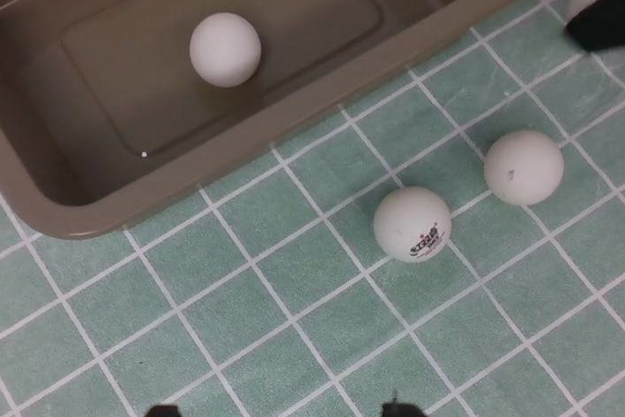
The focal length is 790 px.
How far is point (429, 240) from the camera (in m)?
0.403
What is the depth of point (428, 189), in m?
0.417
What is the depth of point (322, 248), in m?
0.436
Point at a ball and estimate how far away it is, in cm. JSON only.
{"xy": [412, 214], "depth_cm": 40.4}
